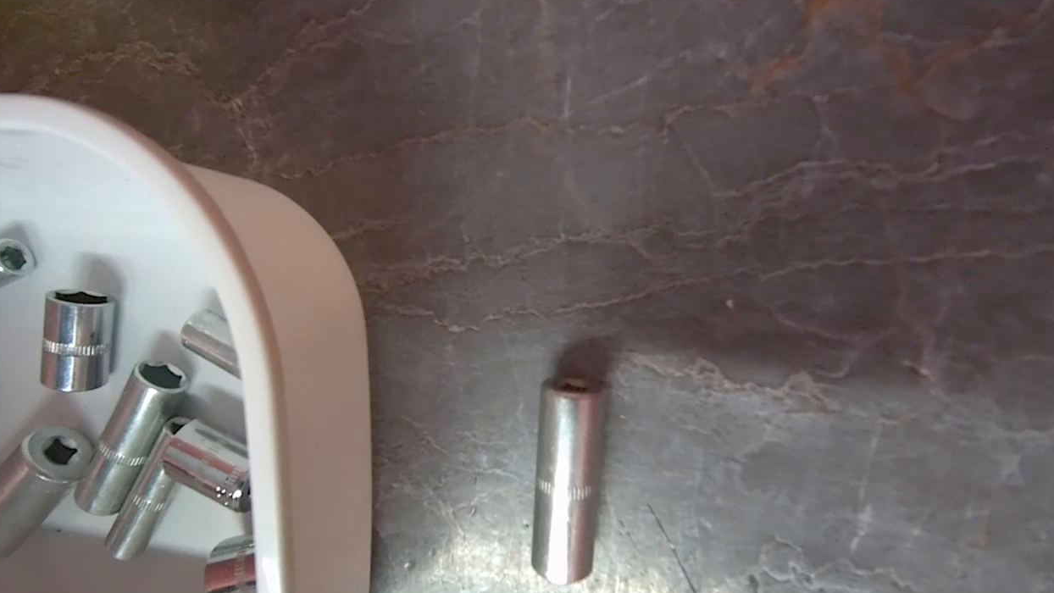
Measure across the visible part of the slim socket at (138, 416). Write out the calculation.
Physical size ≈ 5.2 cm
Edge pixels: (87, 512), (168, 362)
Size in pixels = sqrt((168 - 87)^2 + (512 - 362)^2) = 170 px
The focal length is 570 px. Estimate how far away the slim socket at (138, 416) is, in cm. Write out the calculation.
Depth = focal length * physical size / size in pixels = 570 * 5.2 / 170 = 17.4 cm
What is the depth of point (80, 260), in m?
0.182
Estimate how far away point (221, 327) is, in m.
0.172
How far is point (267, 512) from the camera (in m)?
0.102
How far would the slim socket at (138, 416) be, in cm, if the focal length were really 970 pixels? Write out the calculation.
Depth = focal length * physical size / size in pixels = 970 * 5.2 / 170 = 29.7 cm
